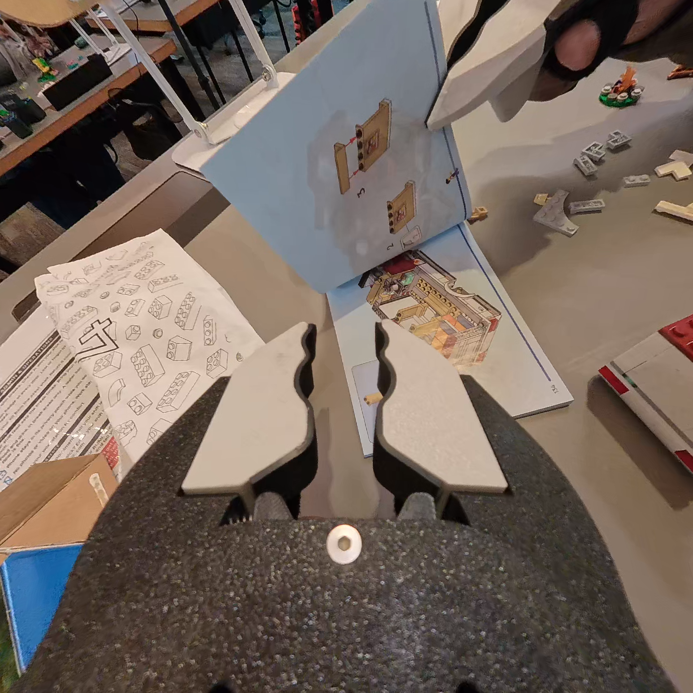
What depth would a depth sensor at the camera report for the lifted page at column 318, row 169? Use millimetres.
163 mm.
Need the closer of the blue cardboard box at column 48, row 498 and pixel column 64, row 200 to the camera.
The blue cardboard box at column 48, row 498.
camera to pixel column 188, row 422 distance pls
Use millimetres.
77 mm.
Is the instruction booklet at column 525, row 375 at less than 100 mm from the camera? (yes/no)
No.
